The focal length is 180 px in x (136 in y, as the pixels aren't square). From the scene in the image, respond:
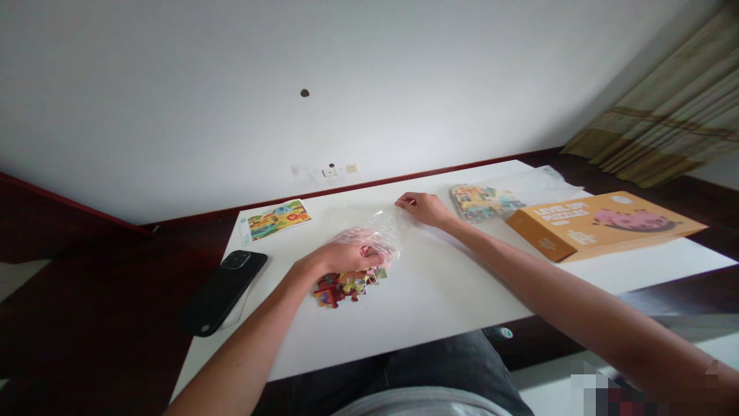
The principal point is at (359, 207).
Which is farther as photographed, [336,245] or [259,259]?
[259,259]

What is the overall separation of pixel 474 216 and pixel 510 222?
0.079m

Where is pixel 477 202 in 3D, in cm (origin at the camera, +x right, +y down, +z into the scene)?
(27.3, -1.4, 41.3)

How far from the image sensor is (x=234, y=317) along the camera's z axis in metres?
0.300

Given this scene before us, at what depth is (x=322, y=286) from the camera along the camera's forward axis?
330 millimetres

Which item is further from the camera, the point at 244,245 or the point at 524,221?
the point at 244,245

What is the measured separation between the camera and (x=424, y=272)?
1.088ft

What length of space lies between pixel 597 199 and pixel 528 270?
0.935 feet

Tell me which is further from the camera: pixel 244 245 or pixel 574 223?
pixel 244 245

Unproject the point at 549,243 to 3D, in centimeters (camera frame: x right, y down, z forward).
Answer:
(33.9, 8.5, 31.8)

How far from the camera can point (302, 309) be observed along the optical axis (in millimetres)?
305

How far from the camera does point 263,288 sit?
342mm

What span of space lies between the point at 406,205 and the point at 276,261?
1.071 feet

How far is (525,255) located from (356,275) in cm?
26.7

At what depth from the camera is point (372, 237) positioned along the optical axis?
0.316 m

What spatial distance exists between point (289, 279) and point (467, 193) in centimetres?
45.5

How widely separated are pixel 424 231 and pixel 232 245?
461mm

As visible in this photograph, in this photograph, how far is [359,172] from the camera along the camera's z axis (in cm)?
140.2

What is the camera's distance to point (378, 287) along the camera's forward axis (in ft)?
1.021

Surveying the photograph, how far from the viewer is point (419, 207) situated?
37.7 centimetres

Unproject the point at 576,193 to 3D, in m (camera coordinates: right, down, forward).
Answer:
(0.528, -0.044, 0.434)

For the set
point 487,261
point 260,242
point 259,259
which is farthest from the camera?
point 260,242

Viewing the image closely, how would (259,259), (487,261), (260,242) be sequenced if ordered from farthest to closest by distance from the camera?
1. (260,242)
2. (259,259)
3. (487,261)
